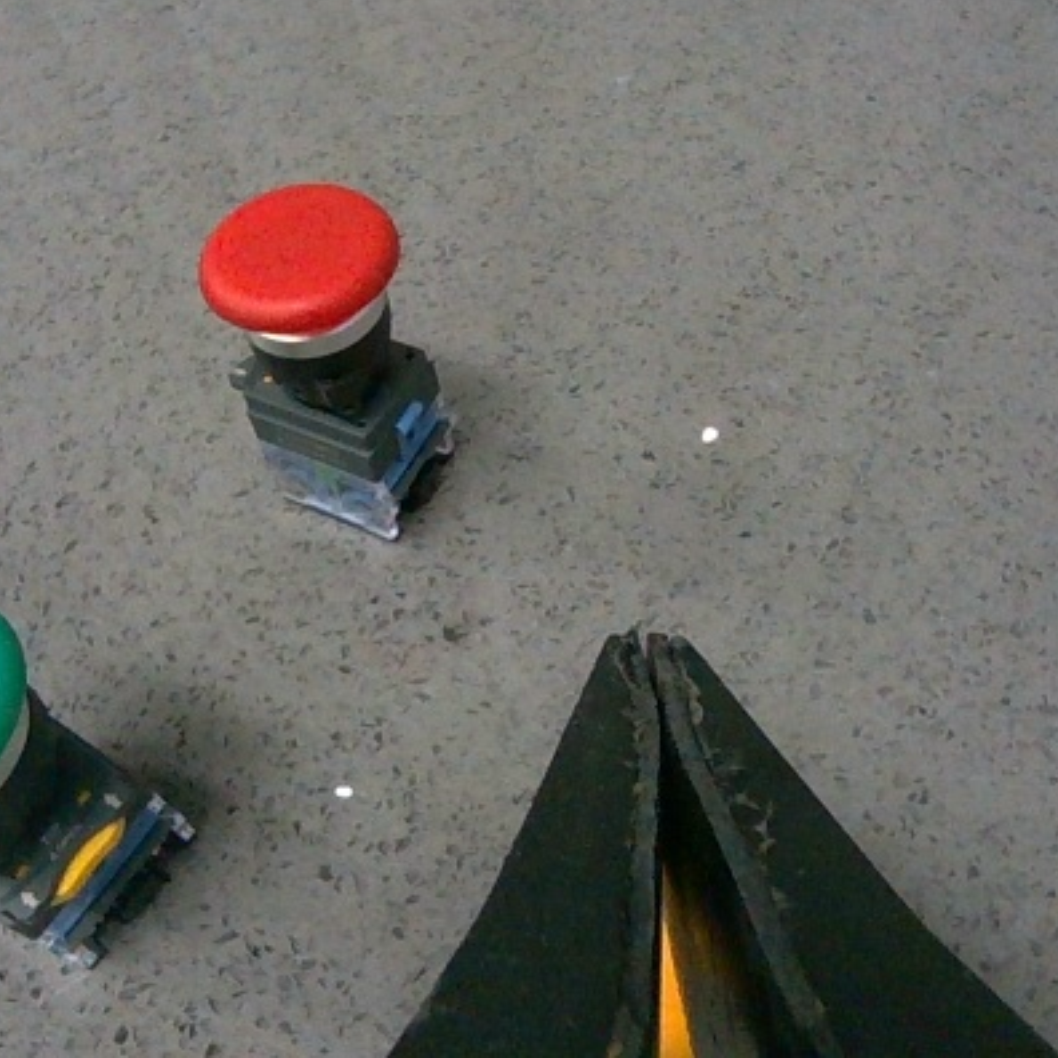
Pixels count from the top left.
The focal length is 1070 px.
Would a small pan to the left move the red-capped button at (x=303, y=255) closer to the edge of the picture?
no
If a curtain were drawn across the photo starting from the right edge, would the red-capped button at (x=303, y=255) be hidden before the centre is?
no
